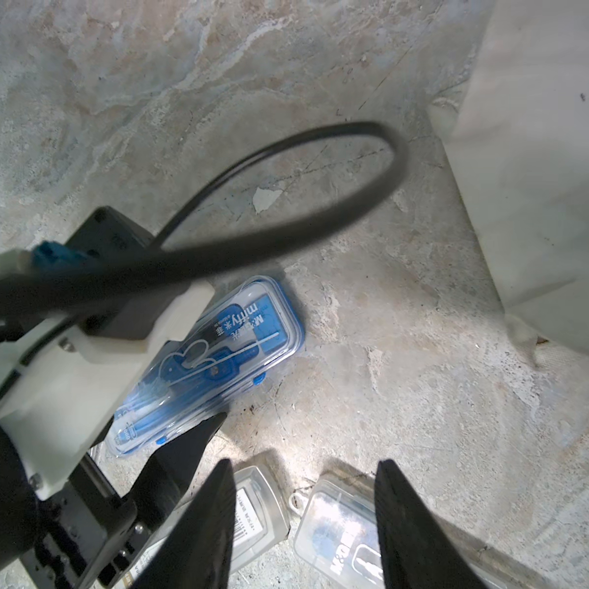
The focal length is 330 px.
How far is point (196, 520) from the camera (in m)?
0.071
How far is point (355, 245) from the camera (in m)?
0.200
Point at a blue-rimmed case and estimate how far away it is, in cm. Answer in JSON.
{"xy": [247, 334], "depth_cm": 21.4}
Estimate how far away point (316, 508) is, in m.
0.187
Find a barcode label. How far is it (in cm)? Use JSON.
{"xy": [247, 520], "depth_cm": 20.7}
